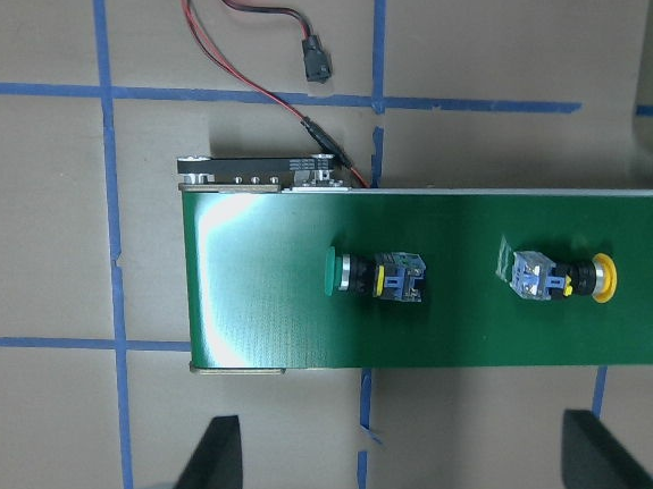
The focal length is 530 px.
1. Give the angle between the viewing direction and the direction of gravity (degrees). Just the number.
13
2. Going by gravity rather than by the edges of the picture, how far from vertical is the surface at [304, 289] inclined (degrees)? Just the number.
90
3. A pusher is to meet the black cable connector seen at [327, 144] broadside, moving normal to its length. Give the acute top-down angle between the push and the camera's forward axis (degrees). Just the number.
44
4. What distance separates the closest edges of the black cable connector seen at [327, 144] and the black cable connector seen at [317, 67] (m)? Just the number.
0.031
